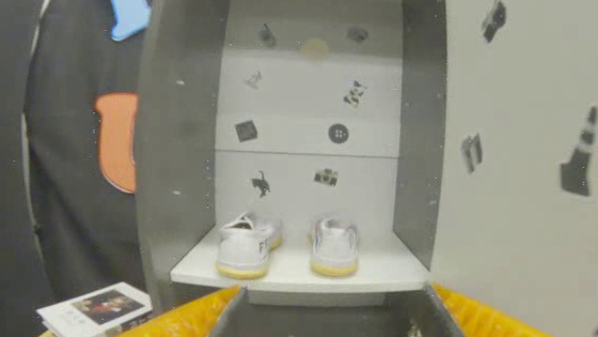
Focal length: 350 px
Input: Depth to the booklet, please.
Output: 58.7 centimeters
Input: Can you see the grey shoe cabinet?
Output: yes
